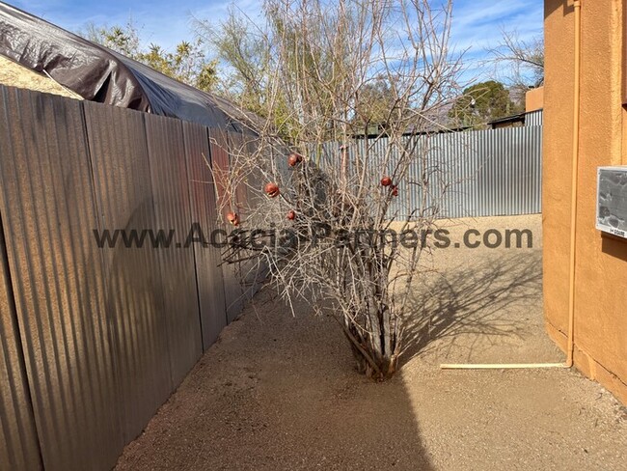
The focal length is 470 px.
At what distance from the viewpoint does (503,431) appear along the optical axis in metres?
2.93

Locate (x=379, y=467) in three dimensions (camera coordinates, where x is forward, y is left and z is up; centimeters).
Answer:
(270, -38, -134)

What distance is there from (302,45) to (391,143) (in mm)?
974

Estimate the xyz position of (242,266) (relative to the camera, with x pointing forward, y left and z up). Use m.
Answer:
(5.81, 0.88, -0.39)

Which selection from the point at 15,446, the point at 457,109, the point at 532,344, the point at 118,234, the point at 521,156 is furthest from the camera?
the point at 521,156

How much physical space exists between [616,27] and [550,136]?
1143mm

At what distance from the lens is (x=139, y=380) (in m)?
3.10

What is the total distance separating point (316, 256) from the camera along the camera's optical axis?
3344 millimetres

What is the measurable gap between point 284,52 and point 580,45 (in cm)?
213

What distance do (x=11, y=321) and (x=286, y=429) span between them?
73.8 inches

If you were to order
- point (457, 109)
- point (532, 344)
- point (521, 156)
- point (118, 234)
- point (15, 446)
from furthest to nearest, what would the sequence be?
point (521, 156), point (532, 344), point (457, 109), point (118, 234), point (15, 446)

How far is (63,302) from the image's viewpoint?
90.0 inches

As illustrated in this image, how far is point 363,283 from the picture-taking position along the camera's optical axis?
3.46m

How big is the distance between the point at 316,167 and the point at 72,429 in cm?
229

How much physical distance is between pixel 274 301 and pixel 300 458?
3.22 m

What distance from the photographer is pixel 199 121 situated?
5.91 metres

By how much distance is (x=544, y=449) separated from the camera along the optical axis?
2.74 meters

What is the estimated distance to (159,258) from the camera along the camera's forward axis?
11.5 ft

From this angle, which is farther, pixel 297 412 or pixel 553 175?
pixel 553 175

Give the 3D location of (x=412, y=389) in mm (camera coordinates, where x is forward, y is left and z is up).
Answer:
(3539, -749, -1166)

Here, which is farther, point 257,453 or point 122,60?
point 122,60

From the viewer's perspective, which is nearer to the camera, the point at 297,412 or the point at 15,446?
the point at 15,446

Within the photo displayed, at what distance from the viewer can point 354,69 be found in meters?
3.16
